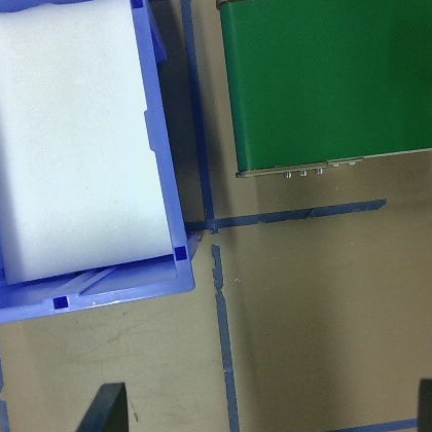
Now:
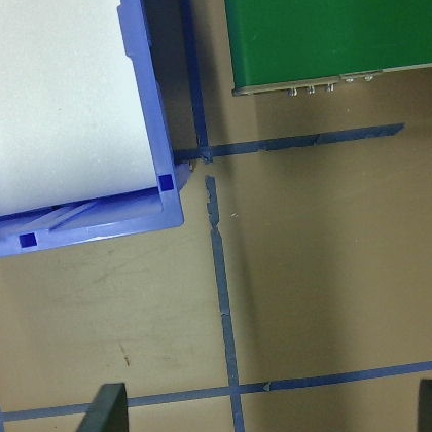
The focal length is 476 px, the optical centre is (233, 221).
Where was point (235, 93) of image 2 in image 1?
[238, 175]
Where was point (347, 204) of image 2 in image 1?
[338, 270]
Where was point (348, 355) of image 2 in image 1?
[343, 412]
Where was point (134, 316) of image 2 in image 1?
[144, 373]
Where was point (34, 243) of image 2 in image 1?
[66, 305]
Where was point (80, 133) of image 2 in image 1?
[104, 208]
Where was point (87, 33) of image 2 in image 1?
[113, 125]
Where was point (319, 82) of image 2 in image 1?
[310, 167]
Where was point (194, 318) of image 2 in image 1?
[200, 375]
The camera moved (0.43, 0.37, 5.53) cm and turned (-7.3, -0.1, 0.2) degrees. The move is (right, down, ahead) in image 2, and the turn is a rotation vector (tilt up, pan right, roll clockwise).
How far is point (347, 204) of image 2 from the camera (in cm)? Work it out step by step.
In image 1: (338, 270)
Lens distortion: small
Without the rotation = (338, 270) rotated by (7.3, 0.1, -0.2) degrees = (338, 209)
Disparity in x = 338 - 347 = -9 px, too small to triangulate
Depth by eye ≈ 45.7 cm
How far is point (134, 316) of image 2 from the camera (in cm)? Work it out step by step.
In image 1: (144, 373)
Lens distortion: small
Without the rotation = (144, 373) rotated by (7.3, 0.1, -0.2) degrees = (148, 309)
Disparity in x = 148 - 134 = 14 px
Pixels from centre = 148 - 233 = -85 px
Depth = (focal length * move right - pixels from centre * move ahead) / disparity = (476 * 0.43 - (-85) * 5.53) / 14 = (204.68 - (-470.05)) / 14 = 674.73 / 14 = 48.2 cm
